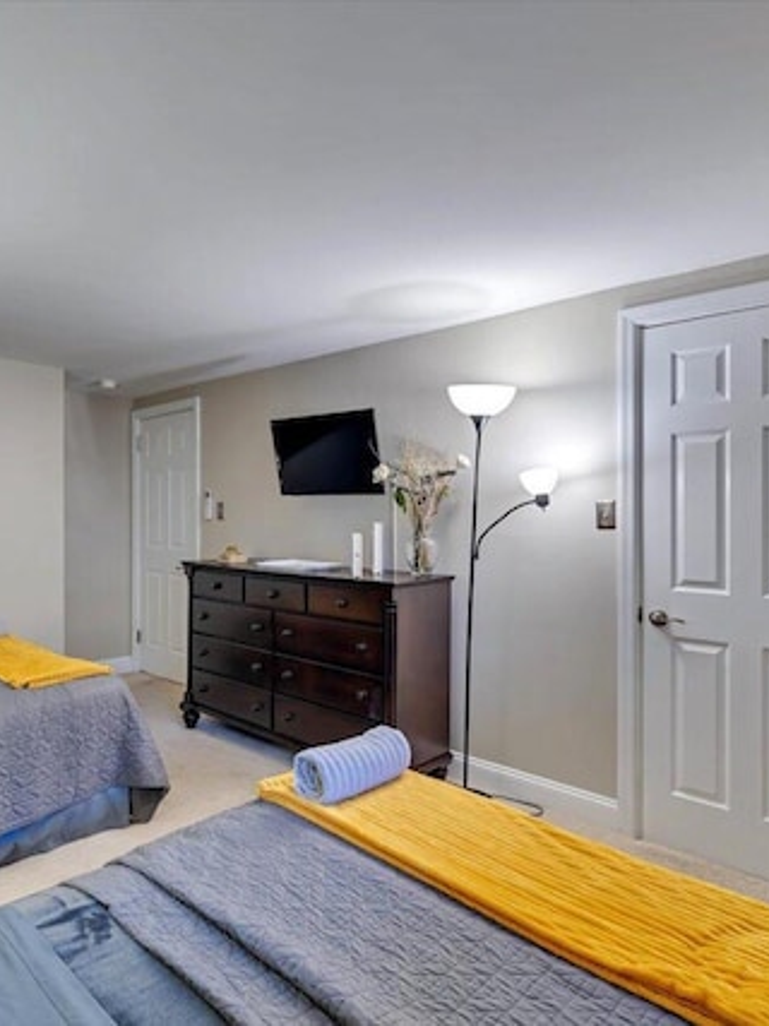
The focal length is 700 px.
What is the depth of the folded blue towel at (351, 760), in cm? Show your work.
Edges: (292, 786), (410, 747)
Physical size ≈ 31.0 cm
Apparent size = √((410 − 292)² + (786 − 747)²) = 124 px
Distance from the camera = focal length × physical size / apparent size = 700 × 31.0 / 124 = 175.0 cm
